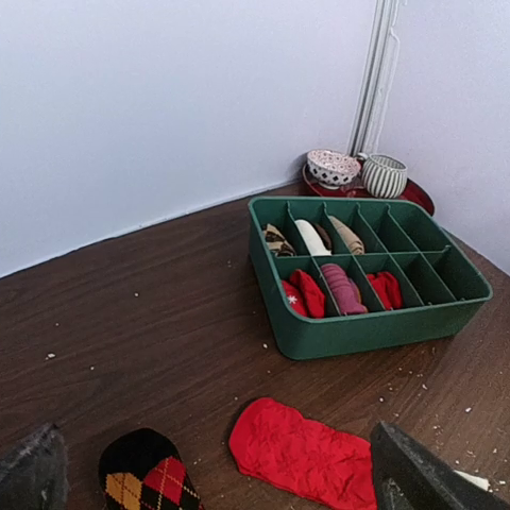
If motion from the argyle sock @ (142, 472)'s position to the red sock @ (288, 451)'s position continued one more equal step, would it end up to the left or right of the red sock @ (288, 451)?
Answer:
right
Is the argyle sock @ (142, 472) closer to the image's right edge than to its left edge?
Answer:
no
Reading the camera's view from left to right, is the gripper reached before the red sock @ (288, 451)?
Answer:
yes
